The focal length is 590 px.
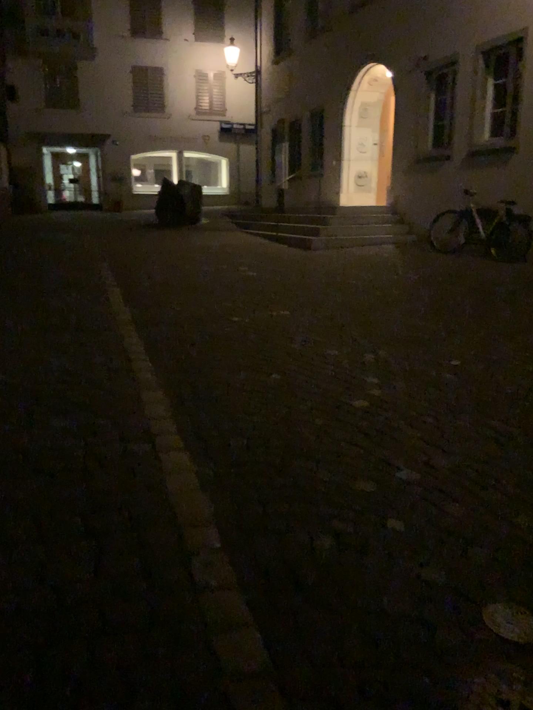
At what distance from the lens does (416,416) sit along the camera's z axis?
3.36 m

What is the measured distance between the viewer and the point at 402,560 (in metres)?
2.12

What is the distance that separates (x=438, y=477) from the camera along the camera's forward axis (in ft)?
8.81

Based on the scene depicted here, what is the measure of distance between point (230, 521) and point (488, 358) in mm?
2773

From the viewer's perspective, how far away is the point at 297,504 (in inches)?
97.0

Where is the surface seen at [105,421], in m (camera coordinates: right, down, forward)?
(-0.86, 0.40, 3.18)

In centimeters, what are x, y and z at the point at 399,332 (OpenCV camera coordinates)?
(113, -12, 498)

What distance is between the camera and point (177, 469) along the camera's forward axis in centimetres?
271

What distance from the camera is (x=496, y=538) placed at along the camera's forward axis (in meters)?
2.24

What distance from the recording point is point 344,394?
366 centimetres

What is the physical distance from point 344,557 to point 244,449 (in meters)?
0.95

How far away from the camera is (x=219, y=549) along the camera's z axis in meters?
2.17

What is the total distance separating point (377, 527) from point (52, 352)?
2.89 metres

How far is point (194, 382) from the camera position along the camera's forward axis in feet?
12.7

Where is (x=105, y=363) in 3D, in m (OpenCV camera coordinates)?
(-1.12, 0.11, 4.13)
